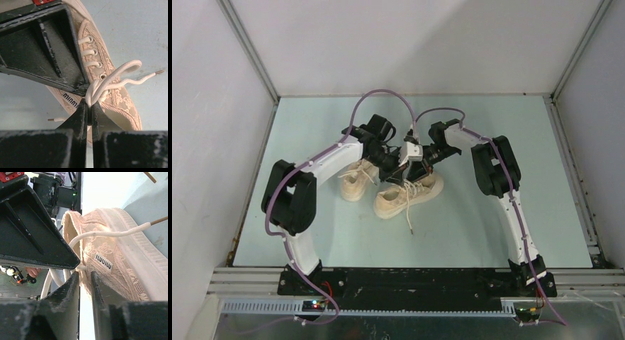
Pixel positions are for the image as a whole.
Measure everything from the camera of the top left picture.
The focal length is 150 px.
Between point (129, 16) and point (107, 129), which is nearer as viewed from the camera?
point (107, 129)

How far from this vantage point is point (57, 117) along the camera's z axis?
0.766 feet

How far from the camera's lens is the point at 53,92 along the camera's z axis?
18.6 centimetres

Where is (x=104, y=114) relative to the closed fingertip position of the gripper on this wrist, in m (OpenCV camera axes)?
(0.007, 0.003, -0.048)

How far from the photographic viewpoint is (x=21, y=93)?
0.733 feet

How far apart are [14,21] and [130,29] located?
18.4cm

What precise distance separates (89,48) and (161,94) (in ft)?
0.520

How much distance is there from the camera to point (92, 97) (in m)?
0.133

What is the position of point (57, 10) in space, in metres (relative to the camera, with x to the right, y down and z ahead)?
(-0.018, -0.051, 0.106)

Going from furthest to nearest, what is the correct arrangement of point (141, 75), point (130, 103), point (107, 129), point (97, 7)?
point (141, 75)
point (97, 7)
point (130, 103)
point (107, 129)

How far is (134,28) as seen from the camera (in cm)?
23.1

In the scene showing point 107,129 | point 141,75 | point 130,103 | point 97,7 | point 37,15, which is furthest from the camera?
point 141,75

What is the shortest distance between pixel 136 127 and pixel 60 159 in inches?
6.30

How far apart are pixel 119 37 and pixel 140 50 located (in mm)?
39

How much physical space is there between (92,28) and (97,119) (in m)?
0.124

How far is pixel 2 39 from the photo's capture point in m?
0.103

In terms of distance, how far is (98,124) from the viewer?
0.084m

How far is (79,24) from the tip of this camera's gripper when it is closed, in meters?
0.093

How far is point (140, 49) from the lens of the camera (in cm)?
23.6

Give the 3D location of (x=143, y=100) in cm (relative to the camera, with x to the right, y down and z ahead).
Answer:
(9.9, 2.7, 24.6)

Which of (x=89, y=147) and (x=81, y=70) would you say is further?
(x=81, y=70)

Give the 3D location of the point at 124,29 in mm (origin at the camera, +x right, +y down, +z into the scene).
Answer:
(64, -84, 229)

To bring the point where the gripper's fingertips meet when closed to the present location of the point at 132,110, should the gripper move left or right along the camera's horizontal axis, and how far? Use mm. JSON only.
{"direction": "right", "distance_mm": 50}

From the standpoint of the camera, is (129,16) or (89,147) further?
(129,16)

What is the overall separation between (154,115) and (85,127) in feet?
0.698

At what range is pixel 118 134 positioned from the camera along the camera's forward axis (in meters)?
0.033

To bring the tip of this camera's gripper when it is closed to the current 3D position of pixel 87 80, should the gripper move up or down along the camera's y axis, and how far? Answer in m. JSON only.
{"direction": "up", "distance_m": 0.021}
